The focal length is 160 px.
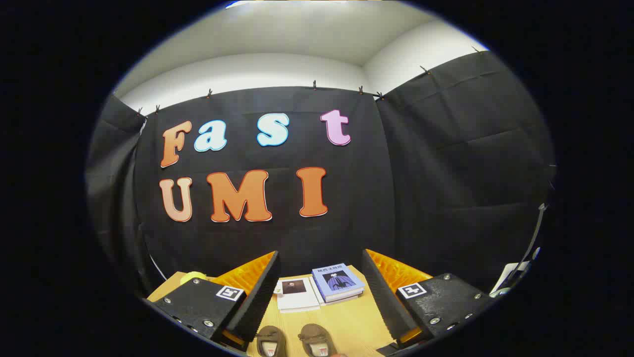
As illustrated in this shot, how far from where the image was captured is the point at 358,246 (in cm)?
92.3

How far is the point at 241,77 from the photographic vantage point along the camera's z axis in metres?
1.02

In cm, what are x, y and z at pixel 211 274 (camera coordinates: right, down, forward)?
(-66.3, 67.1, 67.5)

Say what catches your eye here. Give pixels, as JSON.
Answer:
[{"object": "light wooden table", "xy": [347, 322]}]

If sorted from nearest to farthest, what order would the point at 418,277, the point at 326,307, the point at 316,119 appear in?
1. the point at 418,277
2. the point at 326,307
3. the point at 316,119

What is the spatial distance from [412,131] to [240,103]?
114.5cm

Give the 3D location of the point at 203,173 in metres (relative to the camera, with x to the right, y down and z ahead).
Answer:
(-0.649, -0.042, 0.770)

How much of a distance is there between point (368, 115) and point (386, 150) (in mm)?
342

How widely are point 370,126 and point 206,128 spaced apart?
1130 mm

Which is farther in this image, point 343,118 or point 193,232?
point 343,118

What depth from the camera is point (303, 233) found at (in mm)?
865

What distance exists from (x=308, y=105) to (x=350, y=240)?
1.04 m

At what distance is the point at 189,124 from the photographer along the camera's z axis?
2.555 feet

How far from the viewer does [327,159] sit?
966mm

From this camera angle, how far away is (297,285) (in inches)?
22.89

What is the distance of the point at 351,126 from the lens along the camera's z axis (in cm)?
105.5

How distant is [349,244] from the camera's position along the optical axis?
919 millimetres

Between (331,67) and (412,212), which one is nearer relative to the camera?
(412,212)
